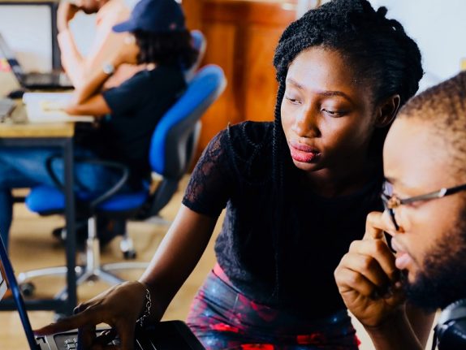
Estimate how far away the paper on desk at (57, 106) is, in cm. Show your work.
Endpoints: (27, 118), (94, 118)
Actual size ≈ 23.3 cm
Size in pixels = 94 − 27 = 67 px
Focal length ≈ 670 px
Distance from the camera = focal length × actual size ÷ size in pixels = 670 × 23.3 ÷ 67 = 233.0 cm
